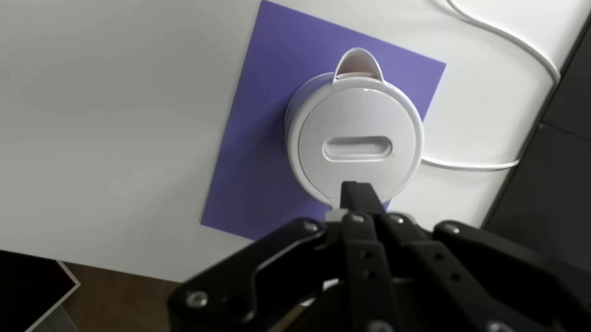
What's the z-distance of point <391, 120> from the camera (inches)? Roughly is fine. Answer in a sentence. Relative to the camera, point <391, 120> sits at a depth of 11 in.
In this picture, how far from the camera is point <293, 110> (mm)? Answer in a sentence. Measured from the camera, point <293, 110> is 363 mm away.
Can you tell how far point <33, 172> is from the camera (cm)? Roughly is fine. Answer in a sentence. From the viewpoint of this photo, point <33, 172> is 49 cm away.
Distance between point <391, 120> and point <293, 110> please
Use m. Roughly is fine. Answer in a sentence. The distance from point <391, 120> to point <293, 110> is 0.11 m.
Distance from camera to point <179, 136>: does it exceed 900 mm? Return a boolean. False
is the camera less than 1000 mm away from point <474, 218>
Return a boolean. True
